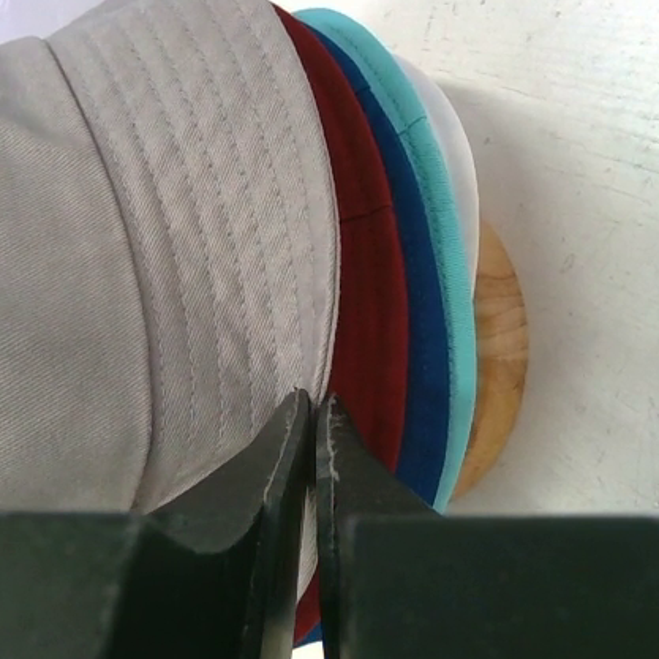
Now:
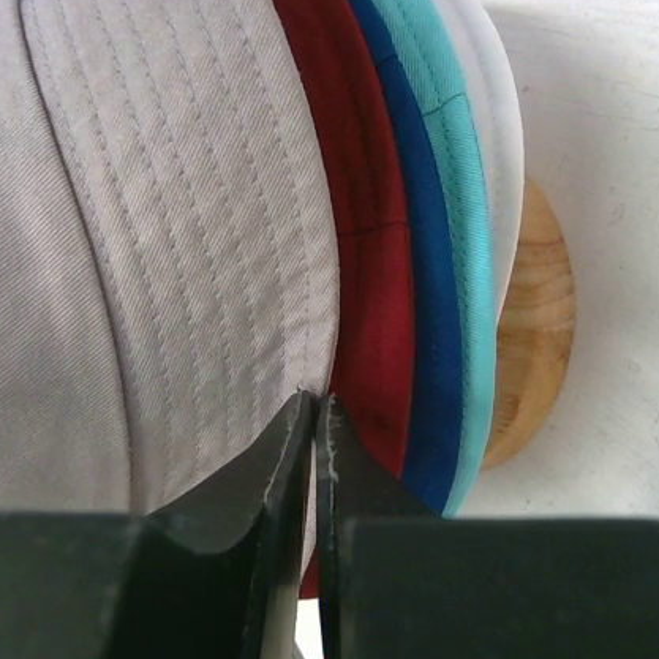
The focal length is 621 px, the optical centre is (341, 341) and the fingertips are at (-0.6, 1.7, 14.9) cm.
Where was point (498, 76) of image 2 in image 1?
[451, 114]
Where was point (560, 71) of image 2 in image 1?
[519, 126]
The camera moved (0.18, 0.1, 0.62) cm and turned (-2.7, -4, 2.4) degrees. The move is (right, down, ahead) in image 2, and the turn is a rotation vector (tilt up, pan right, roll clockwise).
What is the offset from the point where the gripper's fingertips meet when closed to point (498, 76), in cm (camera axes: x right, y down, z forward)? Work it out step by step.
Same point in image 1: (451, 114)
Lens distortion: too large to triangulate
Depth: about 15.4 cm
Right of the camera = (x - centre x) * depth / focal length = (498 - 341) * 15.4 / 621 = 3.9 cm
Down from the camera = (y - centre y) * depth / focal length = (76 - 341) * 15.4 / 621 = -6.6 cm
From the fingertips = (right, down, depth) - fingertips = (3.9, -6.6, 15.4) - (-0.6, 1.7, 14.9) = (4.5, -8.3, 0.5) cm
Is that point where the fingertips would close? no
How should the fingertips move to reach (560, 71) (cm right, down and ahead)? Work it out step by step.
Same point in image 1: (519, 126)
Lens distortion: small
Corrected for the turn = (519, 126) rotated by (2.7, 4, -2.4) degrees = (560, 79)
Disparity in y = 79 - 71 = 8 px, too small to triangulate
Depth: about 23.6 cm
Right of the camera: about 8.4 cm
Down from the camera: about -10.4 cm
From the fingertips = (right, down, depth) - fingertips = (8.4, -10.4, 23.6) - (-0.6, 1.7, 14.9) = (9.0, -12.1, 8.7) cm
Is that point where the fingertips would close? no
